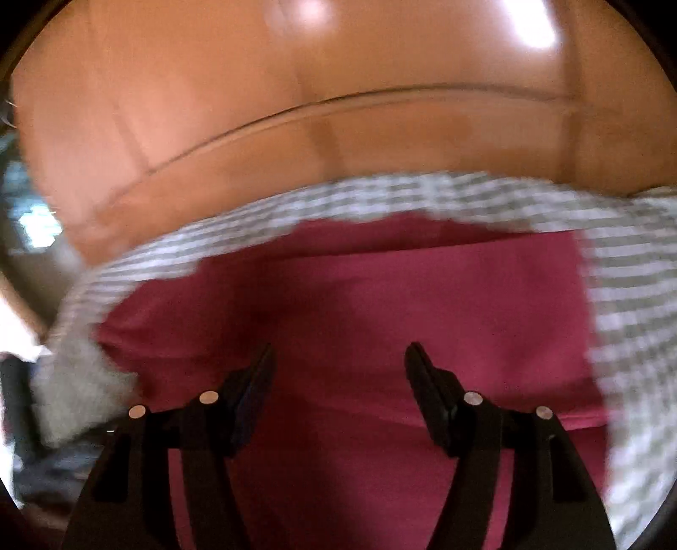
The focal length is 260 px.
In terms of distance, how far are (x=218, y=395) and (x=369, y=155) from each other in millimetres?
356

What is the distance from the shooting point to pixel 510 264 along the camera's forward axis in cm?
16.7

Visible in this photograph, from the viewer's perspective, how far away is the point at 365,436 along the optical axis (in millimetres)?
136

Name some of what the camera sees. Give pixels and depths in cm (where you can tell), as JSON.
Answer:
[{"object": "checked cloth", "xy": [635, 296]}, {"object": "red garment", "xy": [380, 304], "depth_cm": 18.8}, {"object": "tiled floor", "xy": [296, 127], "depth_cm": 32.4}]

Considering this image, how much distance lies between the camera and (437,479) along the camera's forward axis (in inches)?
4.14

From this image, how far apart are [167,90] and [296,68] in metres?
0.233

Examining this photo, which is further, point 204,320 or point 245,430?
point 204,320

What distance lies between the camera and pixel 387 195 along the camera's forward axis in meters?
0.311

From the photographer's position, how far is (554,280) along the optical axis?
0.145m

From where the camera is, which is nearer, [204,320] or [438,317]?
[438,317]

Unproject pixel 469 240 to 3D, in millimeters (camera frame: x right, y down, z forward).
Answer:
(125, -41, 220)

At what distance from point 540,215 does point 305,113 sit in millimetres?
328

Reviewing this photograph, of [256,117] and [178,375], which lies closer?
[178,375]

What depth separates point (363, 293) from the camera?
19.7 cm

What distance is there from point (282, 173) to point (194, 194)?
200 mm

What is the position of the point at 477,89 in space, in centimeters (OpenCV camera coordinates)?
(18.1, -25.0, 22.7)

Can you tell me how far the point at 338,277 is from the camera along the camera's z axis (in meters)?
0.211

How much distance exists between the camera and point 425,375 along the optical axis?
0.288ft
